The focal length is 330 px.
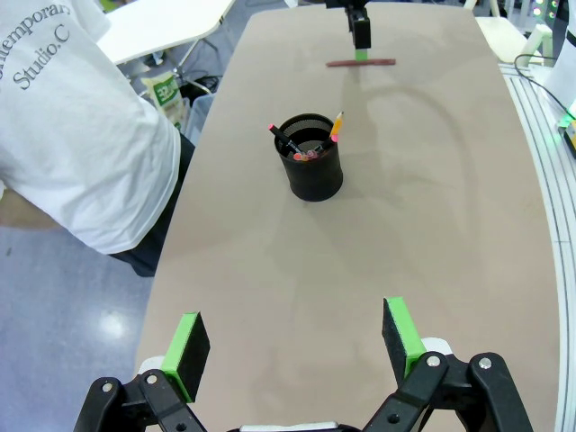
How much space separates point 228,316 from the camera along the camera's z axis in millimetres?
432

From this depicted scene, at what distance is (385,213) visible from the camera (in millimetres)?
448

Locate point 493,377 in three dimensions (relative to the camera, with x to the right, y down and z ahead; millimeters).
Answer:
(65, 49, 82)

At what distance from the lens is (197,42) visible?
2.426 m

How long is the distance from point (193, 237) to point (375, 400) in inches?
14.03

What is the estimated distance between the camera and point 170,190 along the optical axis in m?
0.682

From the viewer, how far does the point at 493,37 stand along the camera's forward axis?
86.1 cm

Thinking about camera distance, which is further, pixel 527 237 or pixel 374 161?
pixel 374 161

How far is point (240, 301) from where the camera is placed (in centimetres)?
43.8

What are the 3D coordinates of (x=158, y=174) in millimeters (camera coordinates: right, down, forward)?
(-275, -102, 643)

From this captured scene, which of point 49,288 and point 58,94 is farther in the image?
point 49,288

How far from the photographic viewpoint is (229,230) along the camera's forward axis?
49.1 centimetres

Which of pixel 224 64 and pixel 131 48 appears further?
pixel 224 64

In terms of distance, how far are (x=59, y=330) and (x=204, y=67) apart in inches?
84.55

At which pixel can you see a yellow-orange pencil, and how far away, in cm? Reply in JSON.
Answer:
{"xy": [337, 125], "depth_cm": 38.4}

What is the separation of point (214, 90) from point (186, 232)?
5.924ft

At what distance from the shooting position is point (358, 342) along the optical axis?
38.1 cm

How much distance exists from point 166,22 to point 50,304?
184.4 cm
